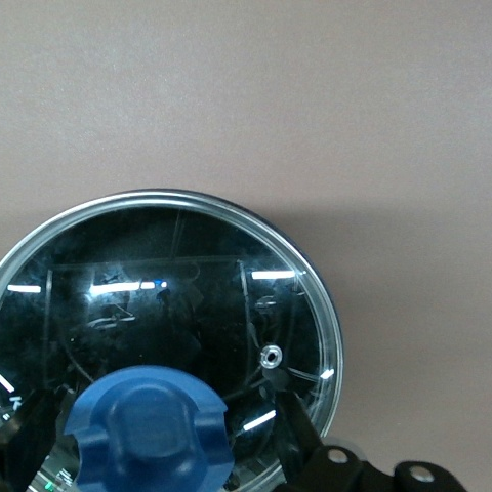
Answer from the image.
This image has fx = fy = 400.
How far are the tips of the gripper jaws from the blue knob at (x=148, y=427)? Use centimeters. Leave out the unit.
2.4
